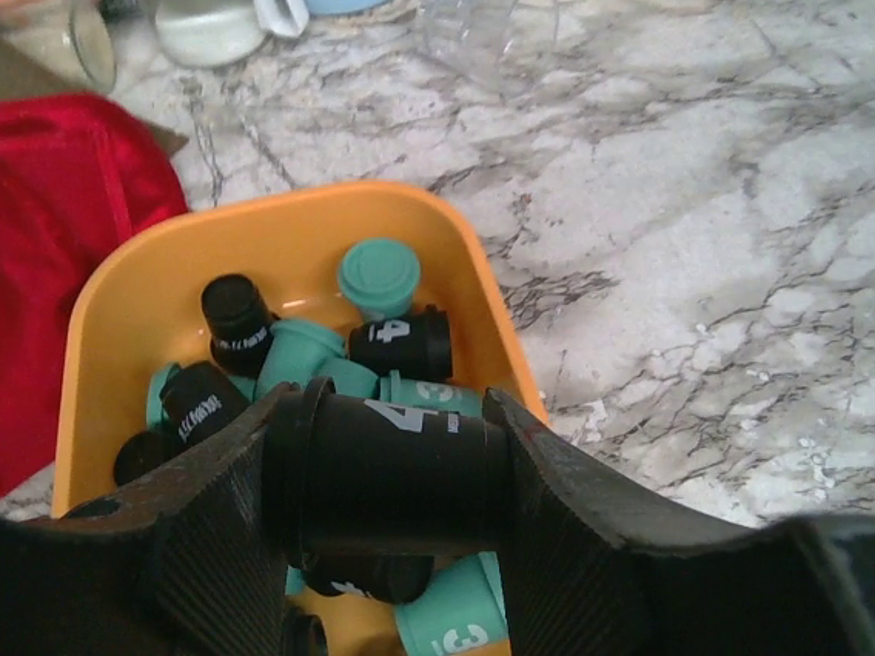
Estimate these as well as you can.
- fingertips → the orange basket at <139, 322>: 15.8 cm
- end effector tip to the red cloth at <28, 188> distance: 26.6 cm
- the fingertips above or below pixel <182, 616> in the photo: above
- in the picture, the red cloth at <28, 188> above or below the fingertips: above
